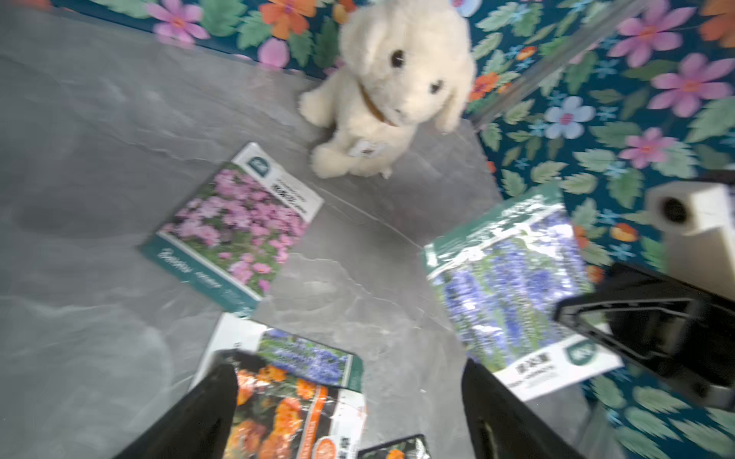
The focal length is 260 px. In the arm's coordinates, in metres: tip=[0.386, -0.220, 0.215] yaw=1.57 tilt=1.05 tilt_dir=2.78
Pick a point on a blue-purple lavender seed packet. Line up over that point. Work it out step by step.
Blue-purple lavender seed packet: pixel (513, 286)
Where the gripper would land: (245, 374)
Gap right in the image ≈ 0.156 m
Gap up in the image ≈ 0.058 m
Image right, in the arm's axes = (cos(yaw), sin(yaw)) = (cos(1.57), sin(1.57)) = (0.001, 1.000)
Image up, in the arm's axes = (-sin(yaw), cos(yaw)) = (-1.000, 0.001)
Move = gap right × image right + gap up × image up = 0.156 × (0.001, 1.000) + 0.058 × (-1.000, 0.001) = (-0.058, 0.156) m
Goal = tip + move = (0.386, -0.220) + (-0.058, 0.156) = (0.328, -0.064) m
Length of the move = √((-0.058)² + 0.156²) = 0.166 m
Lined up already (within 0.02 m)? 0.166 ≥ 0.02, so no
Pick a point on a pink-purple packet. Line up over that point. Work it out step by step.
Pink-purple packet: pixel (237, 227)
Where the gripper would land: (245, 374)
Gap right in the image ≈ -0.035 m
Gap up in the image ≈ 0.134 m
Image right, in the arm's axes = (cos(yaw), sin(yaw)) = (cos(1.57), sin(1.57)) = (0.001, 1.000)
Image up, in the arm's axes = (-sin(yaw), cos(yaw)) = (-1.000, 0.001)
Move = gap right × image right + gap up × image up = -0.035 × (0.001, 1.000) + 0.134 × (-1.000, 0.001) = (-0.134, -0.035) m
Goal = tip + move = (0.386, -0.220) + (-0.134, -0.035) = (0.252, -0.255) m
Length of the move = √((-0.134)² + (-0.035)²) = 0.138 m
Lined up already (within 0.02 m)? 0.138 ≥ 0.02, so no
